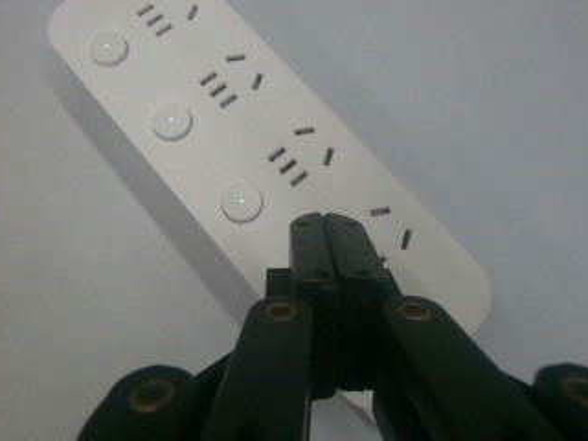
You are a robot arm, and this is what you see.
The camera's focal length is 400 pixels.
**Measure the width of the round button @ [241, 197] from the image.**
1.4cm

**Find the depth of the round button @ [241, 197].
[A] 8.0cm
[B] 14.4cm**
[B] 14.4cm

